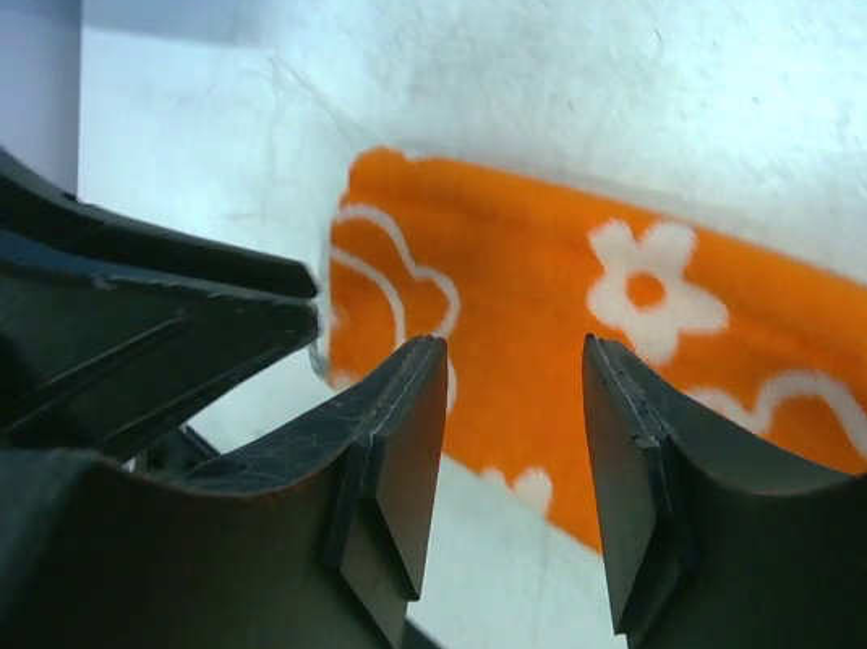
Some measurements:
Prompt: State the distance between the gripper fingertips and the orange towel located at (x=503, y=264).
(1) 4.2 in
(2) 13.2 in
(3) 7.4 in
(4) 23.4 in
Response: (1)

